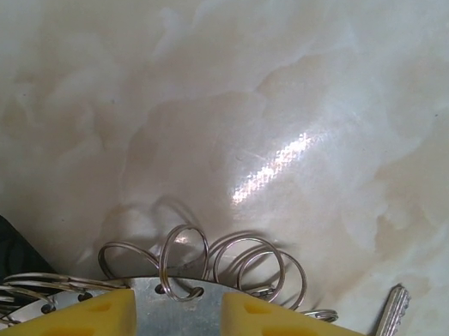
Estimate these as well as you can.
What's the approach-axis offset to the bare metal key at [398, 300] from the fingertips, in centimeters? Round it. Answer: 3
What lateral offset do the fingertips have to make up to be aligned with the bare metal key at [398, 300], in centimeters? Round it. Count right as positive. Answer: 9
